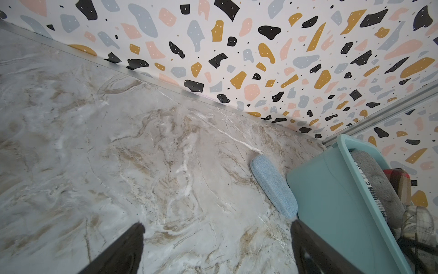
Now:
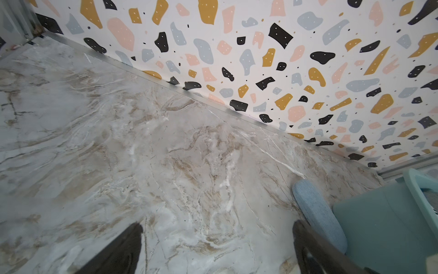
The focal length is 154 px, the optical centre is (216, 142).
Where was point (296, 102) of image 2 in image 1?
[250, 80]
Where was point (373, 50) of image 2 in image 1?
[313, 25]
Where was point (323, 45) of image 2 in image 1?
[269, 19]
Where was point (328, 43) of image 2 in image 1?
[273, 17]
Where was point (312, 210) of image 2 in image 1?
[268, 182]
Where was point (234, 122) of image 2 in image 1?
[190, 104]
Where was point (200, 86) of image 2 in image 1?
[147, 65]
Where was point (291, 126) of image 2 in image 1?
[248, 105]
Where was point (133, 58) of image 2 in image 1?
[51, 27]
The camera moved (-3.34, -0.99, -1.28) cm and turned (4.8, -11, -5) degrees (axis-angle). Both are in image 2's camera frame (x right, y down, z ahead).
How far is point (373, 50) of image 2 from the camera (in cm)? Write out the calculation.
In image 1: (313, 25)
Lens distortion: small, but non-square pixels can throw off triangulation
Estimated depth ≈ 31.8 cm
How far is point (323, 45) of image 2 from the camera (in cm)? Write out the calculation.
In image 1: (269, 19)
Lens distortion: small, but non-square pixels can throw off triangulation
Estimated depth ≈ 32.4 cm
